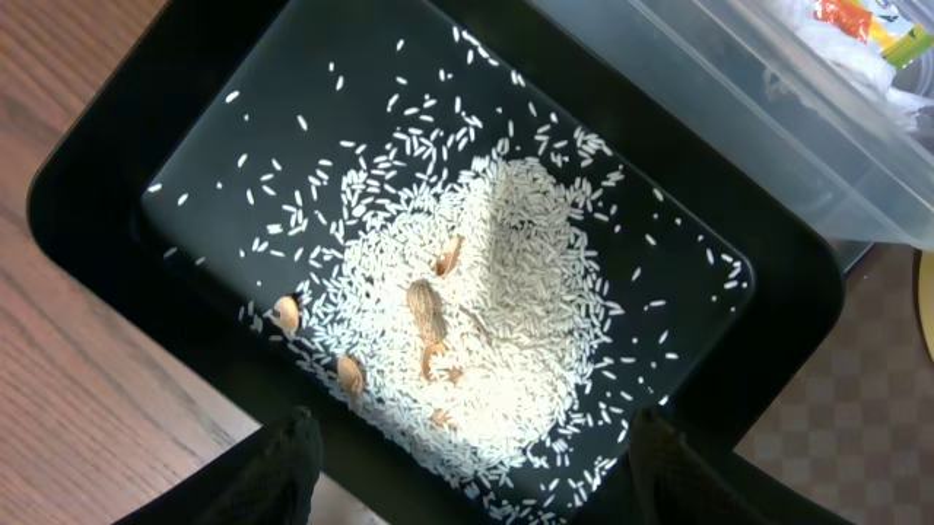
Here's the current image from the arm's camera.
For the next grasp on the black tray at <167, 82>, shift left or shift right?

left

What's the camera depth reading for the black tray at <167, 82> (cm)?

19 cm

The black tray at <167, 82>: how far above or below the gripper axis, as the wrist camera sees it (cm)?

up by 5 cm

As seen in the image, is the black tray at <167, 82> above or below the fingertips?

above

